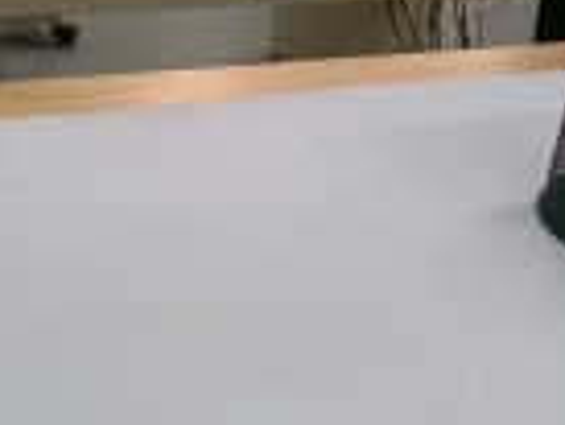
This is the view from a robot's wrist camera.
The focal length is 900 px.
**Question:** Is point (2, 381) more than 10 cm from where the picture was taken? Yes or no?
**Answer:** yes

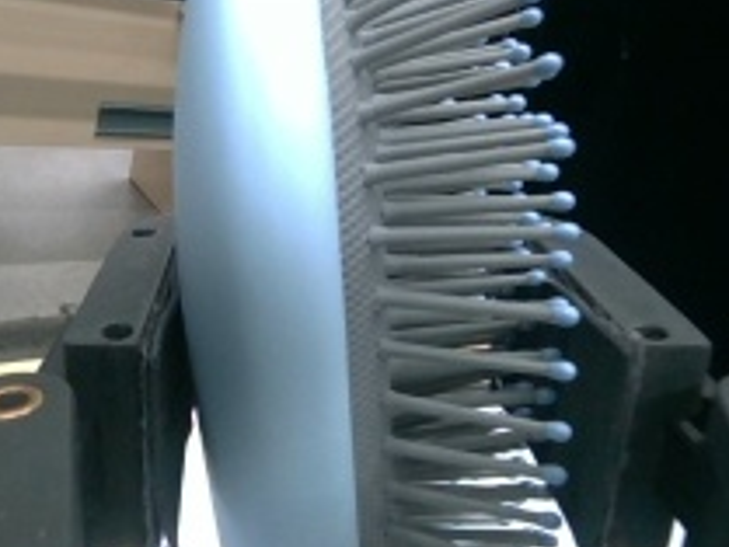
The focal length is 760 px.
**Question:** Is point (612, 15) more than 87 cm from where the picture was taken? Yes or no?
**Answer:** yes

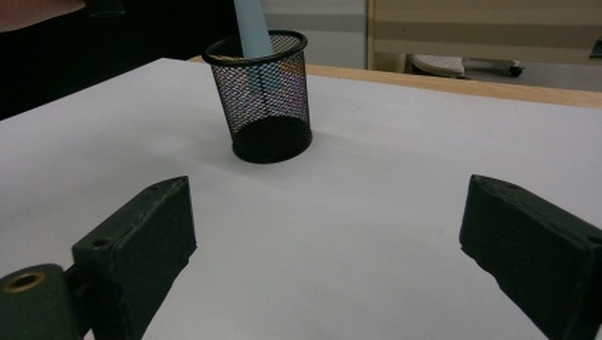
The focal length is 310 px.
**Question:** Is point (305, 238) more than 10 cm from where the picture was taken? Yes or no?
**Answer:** yes

